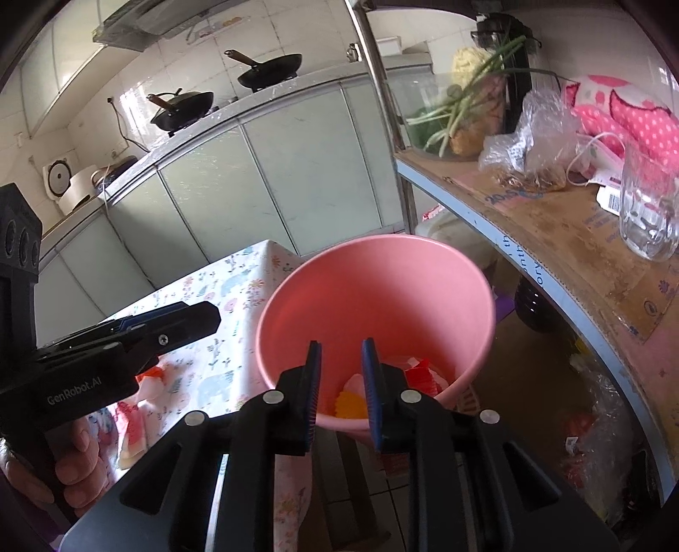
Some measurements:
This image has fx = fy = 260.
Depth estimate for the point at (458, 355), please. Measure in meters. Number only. 0.297
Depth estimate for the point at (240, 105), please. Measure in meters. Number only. 0.724
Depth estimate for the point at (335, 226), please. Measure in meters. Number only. 1.103
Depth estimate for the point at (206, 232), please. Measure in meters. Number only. 1.001
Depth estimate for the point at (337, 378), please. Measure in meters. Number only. 0.352
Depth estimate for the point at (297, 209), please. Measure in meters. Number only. 1.026
